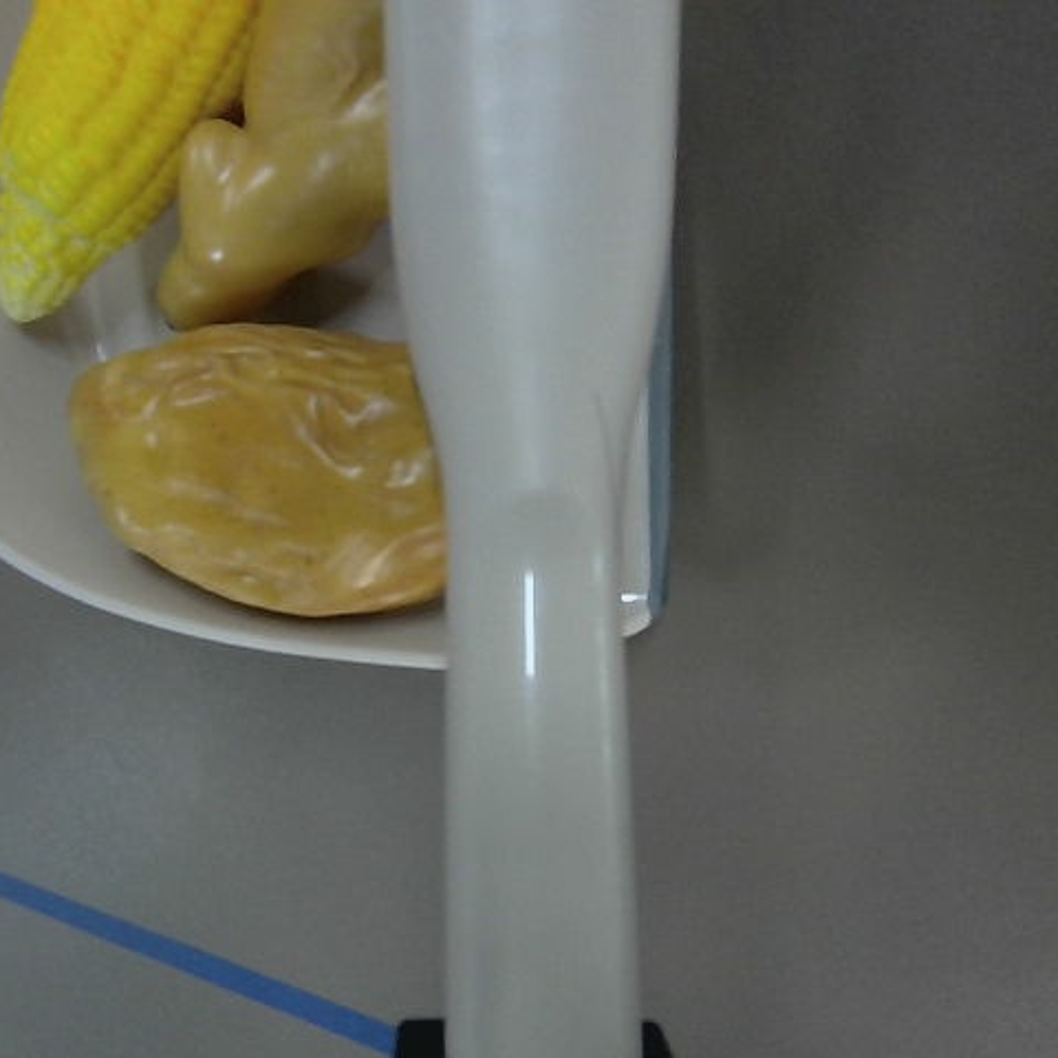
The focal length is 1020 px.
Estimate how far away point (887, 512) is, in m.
0.197
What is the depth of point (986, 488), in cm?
18.8
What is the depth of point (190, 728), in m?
0.294
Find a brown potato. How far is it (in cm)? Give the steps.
Position in the image: (256, 457)
Edges: (245, 325), (268, 608)
Apparent span = sqrt((268 - 245)^2 + (608 - 325)^2) = 284 px
Real span ≈ 5.7 cm
Distance from the camera = focal length * real span / apparent span = 1020 * 5.7 / 284 = 20.5 cm
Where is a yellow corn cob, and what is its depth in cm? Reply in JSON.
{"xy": [115, 78], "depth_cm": 20.5}
